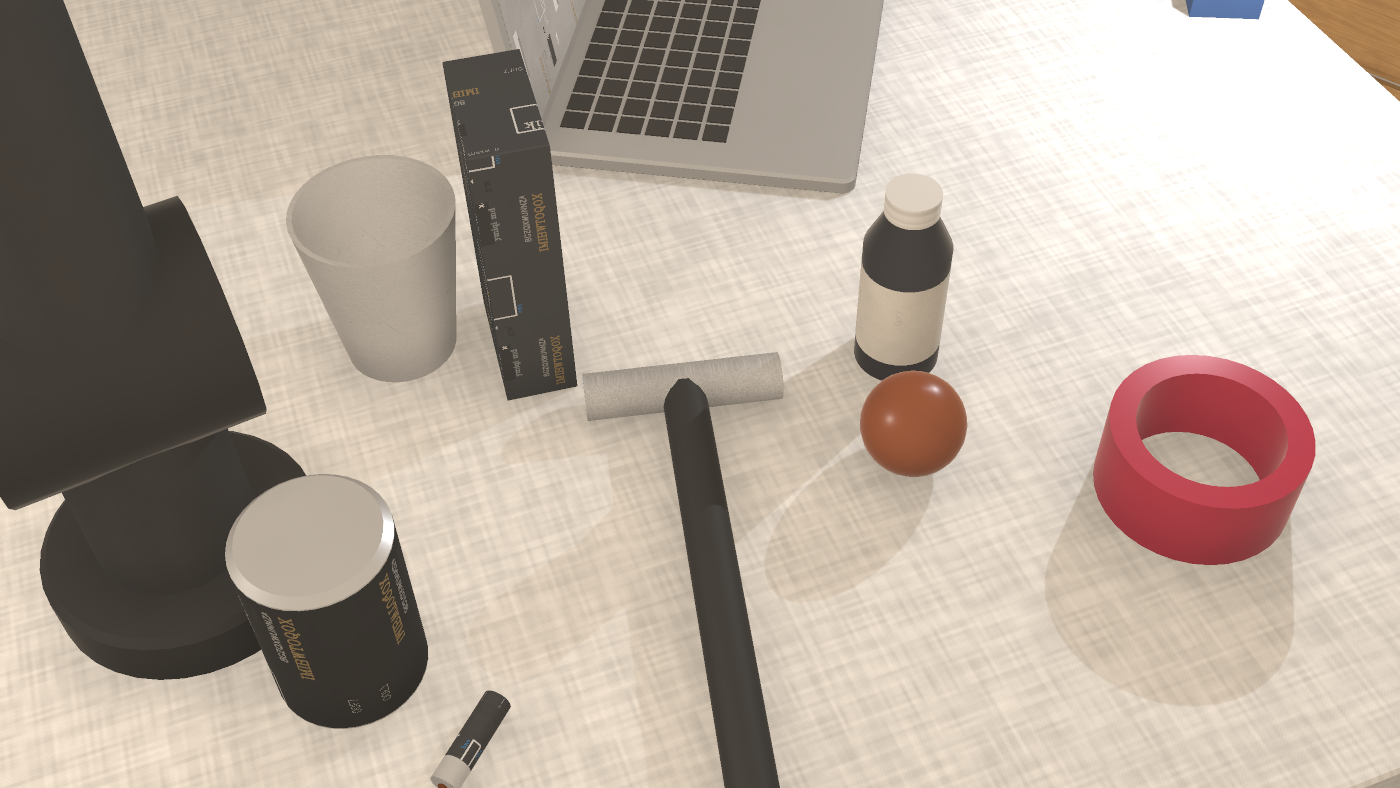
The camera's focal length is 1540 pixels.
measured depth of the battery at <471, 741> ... 28 inches
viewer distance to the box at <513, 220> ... 30 inches
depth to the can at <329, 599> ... 26 inches
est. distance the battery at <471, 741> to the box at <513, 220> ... 10 inches
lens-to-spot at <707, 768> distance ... 28 inches
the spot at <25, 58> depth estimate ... 21 inches
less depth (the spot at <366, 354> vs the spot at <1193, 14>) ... The spot at <366, 354>
